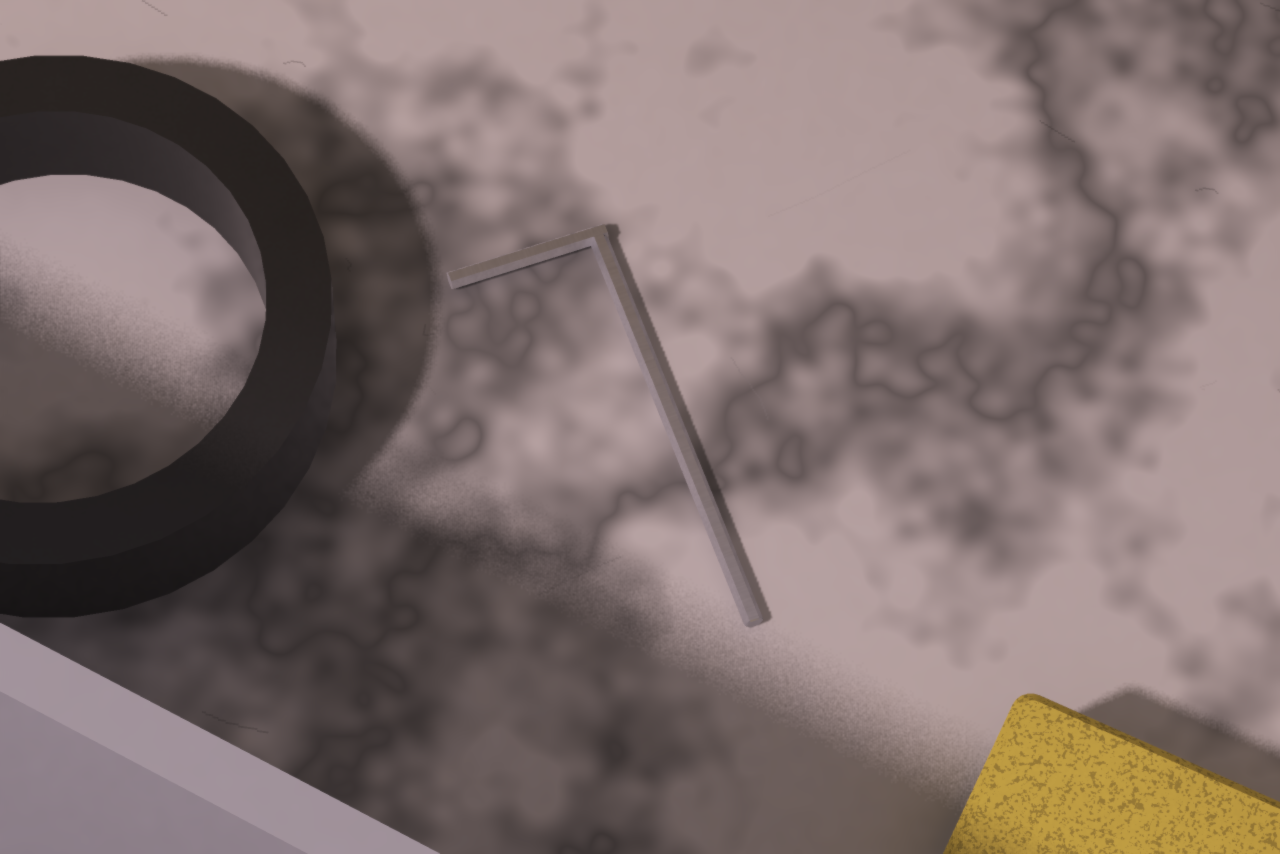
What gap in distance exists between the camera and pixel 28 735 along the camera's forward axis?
24.74 inches

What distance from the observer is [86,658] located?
0.747 meters

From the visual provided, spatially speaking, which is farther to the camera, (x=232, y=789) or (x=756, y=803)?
(x=756, y=803)

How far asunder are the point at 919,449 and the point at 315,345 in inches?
4.32

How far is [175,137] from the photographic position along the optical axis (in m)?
0.763

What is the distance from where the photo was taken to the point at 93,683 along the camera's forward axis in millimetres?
617

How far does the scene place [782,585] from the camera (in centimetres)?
75.7

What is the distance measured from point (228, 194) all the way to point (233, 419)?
4.5 cm

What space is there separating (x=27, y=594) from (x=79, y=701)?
12.7 cm

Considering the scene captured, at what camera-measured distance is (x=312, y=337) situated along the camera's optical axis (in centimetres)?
74.7

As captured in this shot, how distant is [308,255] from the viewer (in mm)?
754

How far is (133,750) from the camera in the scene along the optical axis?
61.3cm

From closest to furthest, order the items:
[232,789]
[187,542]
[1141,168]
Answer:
[232,789] → [187,542] → [1141,168]

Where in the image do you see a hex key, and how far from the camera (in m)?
(652, 380), 0.769 m

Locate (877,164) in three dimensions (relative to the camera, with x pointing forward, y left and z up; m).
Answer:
(0.792, -0.044, 0.048)

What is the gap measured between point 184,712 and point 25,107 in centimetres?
11.2

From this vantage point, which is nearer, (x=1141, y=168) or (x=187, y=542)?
(x=187, y=542)

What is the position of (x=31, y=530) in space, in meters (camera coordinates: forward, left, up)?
(0.731, 0.103, -0.018)
